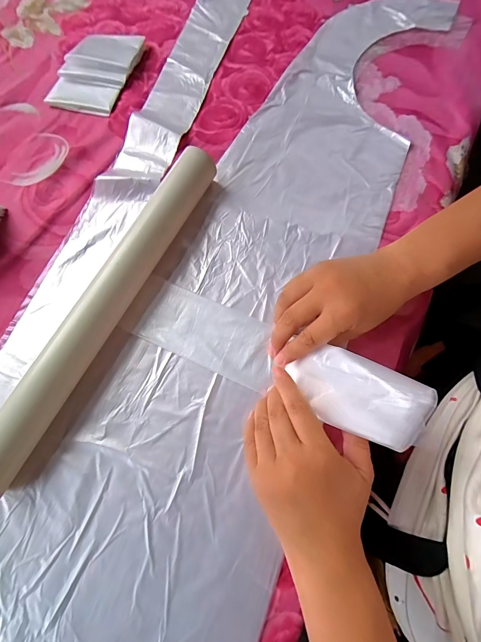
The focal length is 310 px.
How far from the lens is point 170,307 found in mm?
302

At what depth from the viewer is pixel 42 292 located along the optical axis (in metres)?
0.31

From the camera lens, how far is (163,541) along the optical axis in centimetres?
24.9

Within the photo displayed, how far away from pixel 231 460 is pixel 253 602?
0.335ft

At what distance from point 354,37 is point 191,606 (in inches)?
24.43

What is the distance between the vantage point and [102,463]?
0.27 meters

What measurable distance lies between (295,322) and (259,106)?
283mm

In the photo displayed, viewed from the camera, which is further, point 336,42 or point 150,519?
point 336,42

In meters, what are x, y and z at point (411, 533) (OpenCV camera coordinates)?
(0.144, 0.179, 0.260)

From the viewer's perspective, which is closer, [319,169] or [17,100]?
[319,169]

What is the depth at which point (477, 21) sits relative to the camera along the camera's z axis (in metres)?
0.38

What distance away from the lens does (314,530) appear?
0.20 m

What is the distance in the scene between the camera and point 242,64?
0.38m

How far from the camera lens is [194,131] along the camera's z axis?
1.179 ft

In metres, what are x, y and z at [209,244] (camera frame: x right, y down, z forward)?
(-0.032, -0.080, 0.320)

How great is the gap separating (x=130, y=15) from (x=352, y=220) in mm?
414

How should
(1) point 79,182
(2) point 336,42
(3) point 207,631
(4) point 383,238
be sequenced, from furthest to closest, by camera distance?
(2) point 336,42, (1) point 79,182, (4) point 383,238, (3) point 207,631

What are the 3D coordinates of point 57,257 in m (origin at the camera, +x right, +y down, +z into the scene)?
(-0.189, -0.066, 0.319)

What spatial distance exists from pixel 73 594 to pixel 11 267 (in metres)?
0.30

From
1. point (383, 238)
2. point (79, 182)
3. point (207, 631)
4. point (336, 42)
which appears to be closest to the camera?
point (207, 631)

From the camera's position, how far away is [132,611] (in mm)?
237

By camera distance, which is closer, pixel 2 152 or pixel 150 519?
pixel 150 519

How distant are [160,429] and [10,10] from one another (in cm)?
59.0
